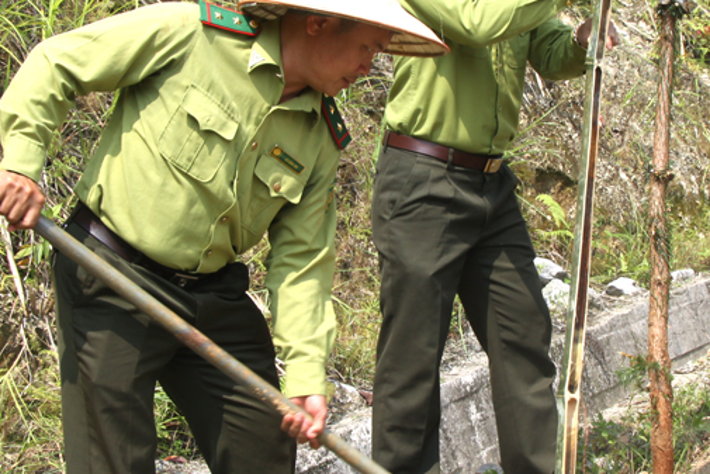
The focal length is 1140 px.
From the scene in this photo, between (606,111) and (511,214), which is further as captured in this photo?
(606,111)

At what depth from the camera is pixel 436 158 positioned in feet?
12.4

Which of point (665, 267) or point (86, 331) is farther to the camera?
point (665, 267)

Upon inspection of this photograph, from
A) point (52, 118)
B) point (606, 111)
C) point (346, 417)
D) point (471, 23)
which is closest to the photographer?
point (52, 118)

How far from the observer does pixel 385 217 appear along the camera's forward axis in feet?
12.7

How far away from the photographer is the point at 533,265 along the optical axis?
13.0 feet

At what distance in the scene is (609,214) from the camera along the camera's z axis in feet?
22.2

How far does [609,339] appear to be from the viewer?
5.43 m

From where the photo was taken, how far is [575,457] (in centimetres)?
378

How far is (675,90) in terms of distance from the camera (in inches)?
313

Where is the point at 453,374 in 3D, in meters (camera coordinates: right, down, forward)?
(0.42, 0.58, 4.78)

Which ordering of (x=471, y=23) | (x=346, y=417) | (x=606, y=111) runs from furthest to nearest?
(x=606, y=111), (x=346, y=417), (x=471, y=23)

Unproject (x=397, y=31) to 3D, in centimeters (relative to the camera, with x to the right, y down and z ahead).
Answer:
(11, -55, 305)

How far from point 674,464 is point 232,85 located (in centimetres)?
217

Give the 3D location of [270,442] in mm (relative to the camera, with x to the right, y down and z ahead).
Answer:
(-232, 570, 3181)

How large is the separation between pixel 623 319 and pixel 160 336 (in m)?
3.16

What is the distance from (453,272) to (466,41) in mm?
779

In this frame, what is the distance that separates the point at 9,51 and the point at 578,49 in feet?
7.32

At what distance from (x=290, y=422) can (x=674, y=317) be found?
341 centimetres

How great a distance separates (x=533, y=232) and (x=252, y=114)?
3.54 meters

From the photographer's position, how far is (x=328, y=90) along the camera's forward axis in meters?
3.16

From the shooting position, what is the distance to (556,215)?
249 inches
